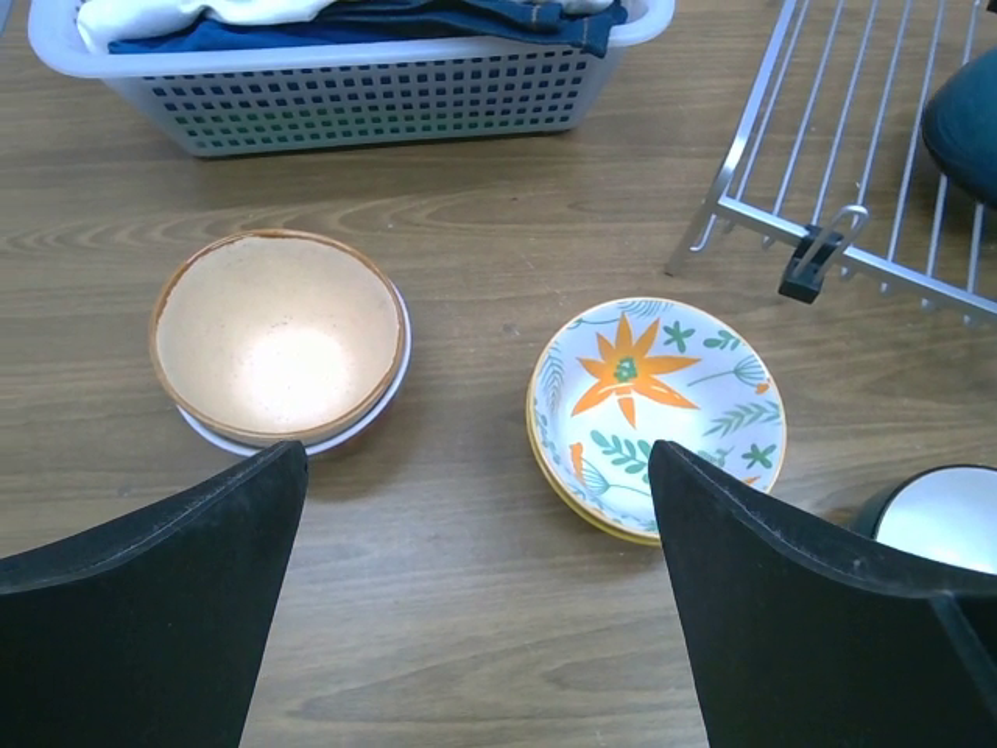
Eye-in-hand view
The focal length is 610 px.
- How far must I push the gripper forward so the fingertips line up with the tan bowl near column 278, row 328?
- 15.2 centimetres.
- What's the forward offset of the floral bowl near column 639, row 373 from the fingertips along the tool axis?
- 13.6 centimetres.
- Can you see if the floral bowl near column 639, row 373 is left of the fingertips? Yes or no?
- No.
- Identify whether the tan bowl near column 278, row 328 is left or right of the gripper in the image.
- Left.
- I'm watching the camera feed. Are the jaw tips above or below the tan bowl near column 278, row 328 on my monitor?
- Below.
